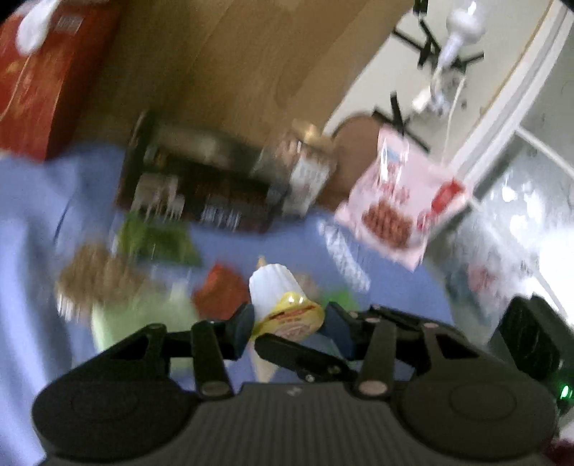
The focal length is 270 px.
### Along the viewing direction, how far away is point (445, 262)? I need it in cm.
68.0

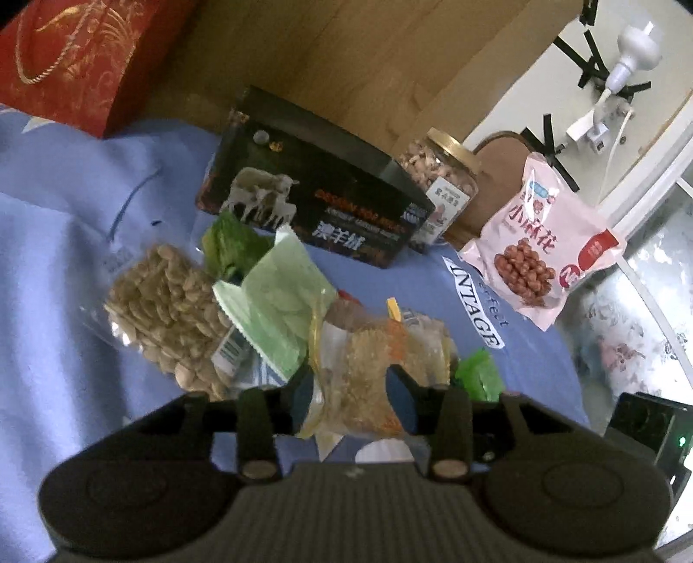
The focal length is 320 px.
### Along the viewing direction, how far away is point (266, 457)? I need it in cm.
6.1

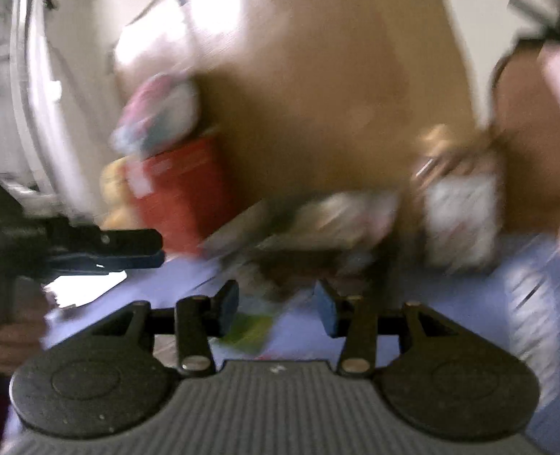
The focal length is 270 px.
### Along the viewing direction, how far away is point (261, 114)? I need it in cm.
40.0

